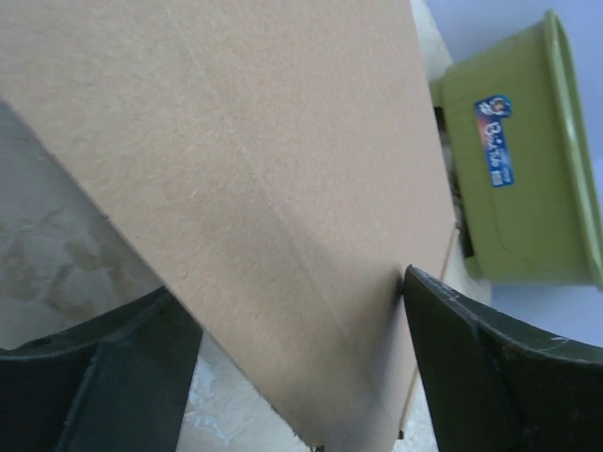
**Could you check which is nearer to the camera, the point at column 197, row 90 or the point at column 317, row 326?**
point at column 197, row 90

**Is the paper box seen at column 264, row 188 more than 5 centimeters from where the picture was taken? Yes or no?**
Yes

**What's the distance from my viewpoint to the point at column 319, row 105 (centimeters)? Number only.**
11.1

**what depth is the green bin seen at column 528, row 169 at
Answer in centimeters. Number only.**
47.5

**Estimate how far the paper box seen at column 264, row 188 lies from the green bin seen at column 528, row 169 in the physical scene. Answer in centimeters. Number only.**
49.1

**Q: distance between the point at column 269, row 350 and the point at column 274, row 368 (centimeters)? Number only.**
0.5

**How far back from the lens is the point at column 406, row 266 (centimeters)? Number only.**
15.8

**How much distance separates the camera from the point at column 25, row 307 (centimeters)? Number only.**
16.1

